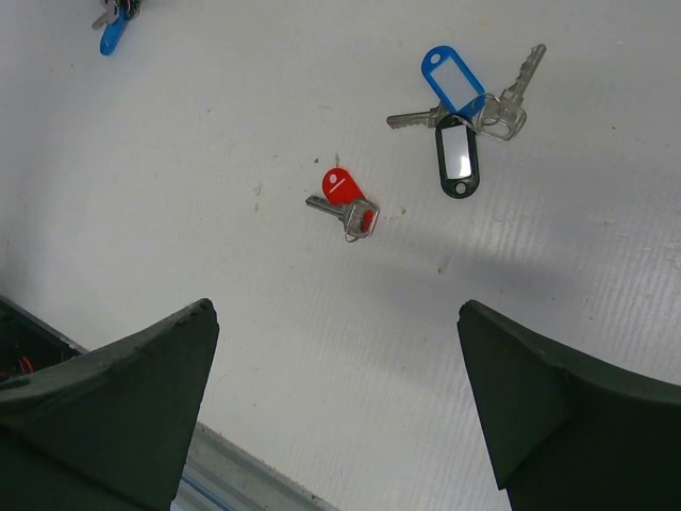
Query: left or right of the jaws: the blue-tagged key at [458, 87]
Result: Right, I think.
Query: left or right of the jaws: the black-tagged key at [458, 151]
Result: Right, I think.
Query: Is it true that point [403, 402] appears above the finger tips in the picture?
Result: No.
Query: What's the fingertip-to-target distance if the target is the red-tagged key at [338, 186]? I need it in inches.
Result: About 5.6 in from the red-tagged key at [338, 186].
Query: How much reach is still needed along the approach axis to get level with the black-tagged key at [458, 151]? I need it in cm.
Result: The black-tagged key at [458, 151]: 11.7 cm.
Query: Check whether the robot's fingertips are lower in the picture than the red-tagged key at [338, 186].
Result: Yes.
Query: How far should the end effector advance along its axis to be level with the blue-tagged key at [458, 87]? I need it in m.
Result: Close to 0.145 m.
